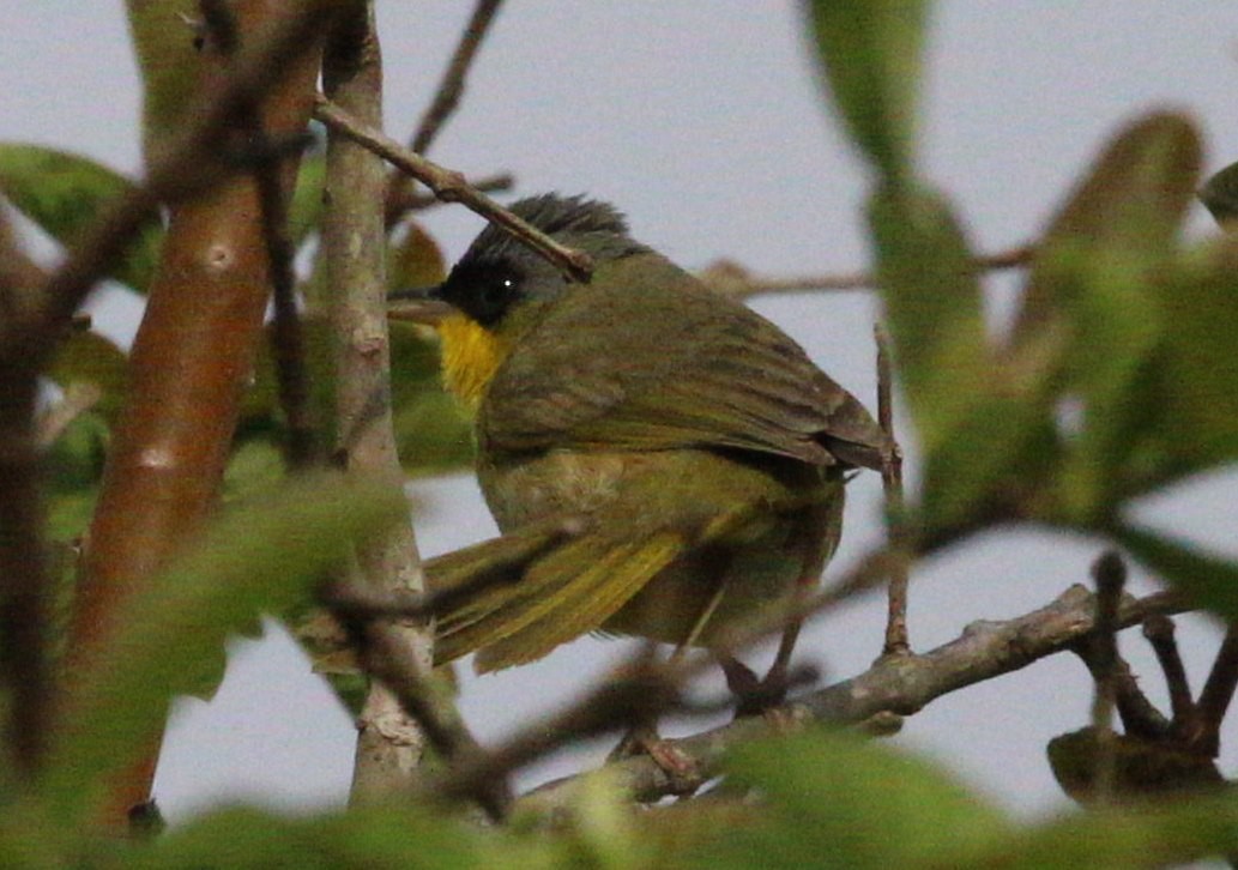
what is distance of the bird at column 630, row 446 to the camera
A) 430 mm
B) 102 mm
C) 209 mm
A) 430 mm
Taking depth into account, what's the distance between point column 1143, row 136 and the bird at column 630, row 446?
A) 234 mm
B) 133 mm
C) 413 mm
A) 234 mm
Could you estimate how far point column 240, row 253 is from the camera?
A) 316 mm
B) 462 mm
A) 316 mm
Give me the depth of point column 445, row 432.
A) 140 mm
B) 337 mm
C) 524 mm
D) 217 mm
B) 337 mm
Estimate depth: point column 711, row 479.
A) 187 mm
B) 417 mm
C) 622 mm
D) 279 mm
B) 417 mm
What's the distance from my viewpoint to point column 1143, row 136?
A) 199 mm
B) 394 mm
A) 199 mm
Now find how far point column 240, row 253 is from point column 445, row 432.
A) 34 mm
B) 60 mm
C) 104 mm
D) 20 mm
A) 34 mm
